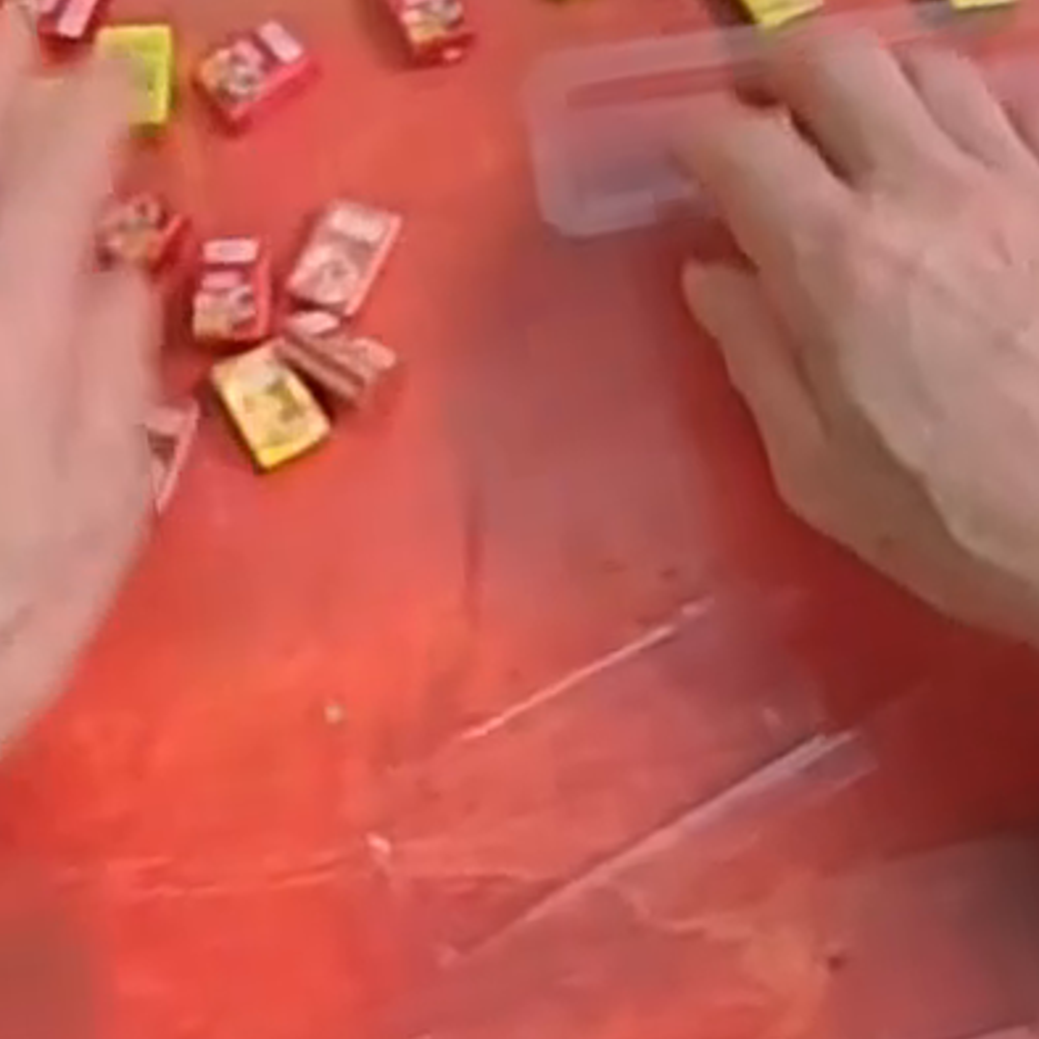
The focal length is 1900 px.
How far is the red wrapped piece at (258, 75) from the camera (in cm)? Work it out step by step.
Edge pixels: (203, 104), (298, 35)
Physical size ≈ 2.7 cm
Size in the image = √((298 − 203)² + (104 − 35)²) = 117 px
Depth = focal length × physical size ÷ size in the image = 1900 × 2.7 ÷ 117 = 43.8 cm
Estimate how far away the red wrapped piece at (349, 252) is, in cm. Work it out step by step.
Edge pixels: (368, 205), (315, 312)
Physical size ≈ 2.6 cm
Size in the image = √((368 − 315)² + (312 − 205)²) = 119 px
Depth = focal length × physical size ÷ size in the image = 1900 × 2.6 ÷ 119 = 41.5 cm
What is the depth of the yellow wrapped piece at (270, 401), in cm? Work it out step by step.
Edge pixels: (239, 353), (301, 459)
Physical size ≈ 2.6 cm
Size in the image = √((301 − 239)² + (459 − 353)²) = 123 px
Depth = focal length × physical size ÷ size in the image = 1900 × 2.6 ÷ 123 = 40.2 cm
